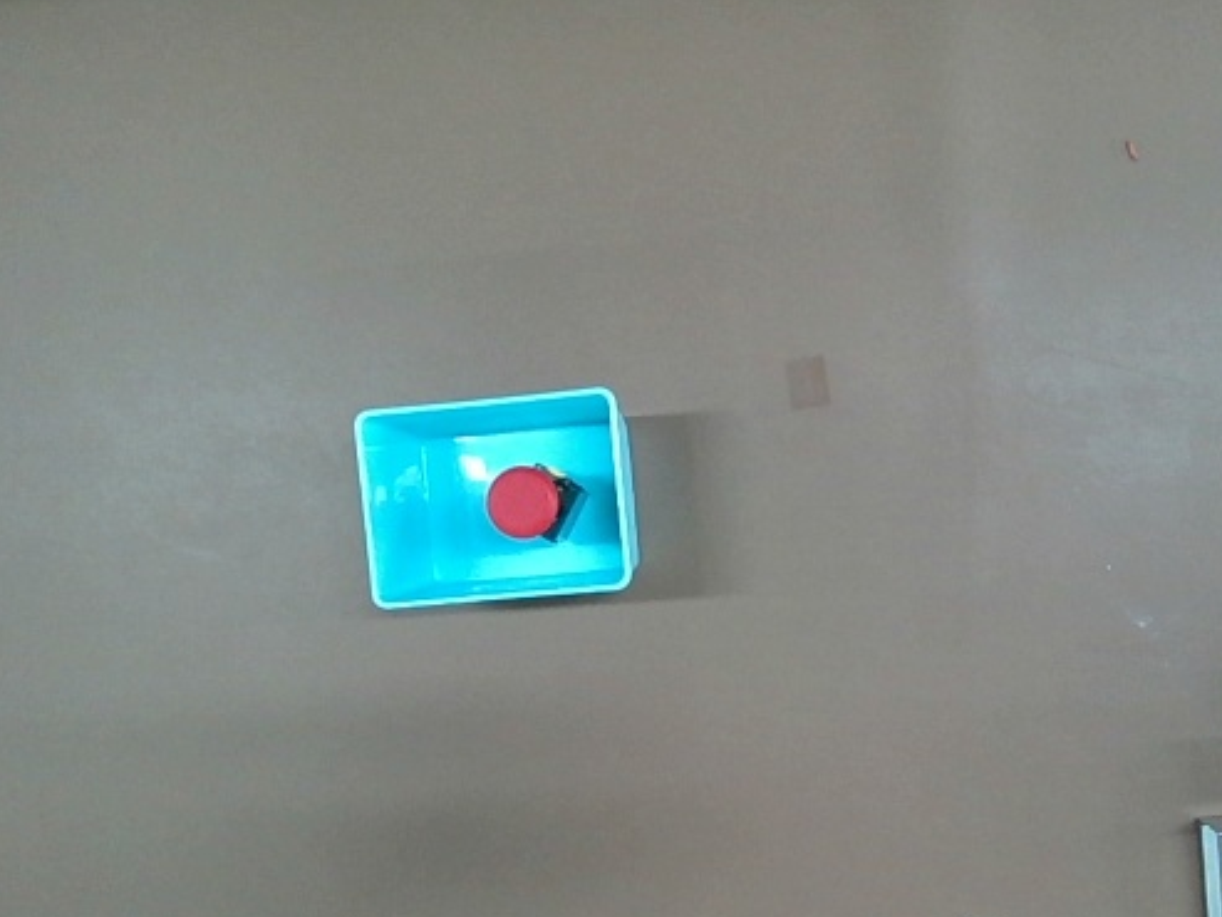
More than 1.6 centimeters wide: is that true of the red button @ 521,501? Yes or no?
Yes
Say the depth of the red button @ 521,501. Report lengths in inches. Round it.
20 inches
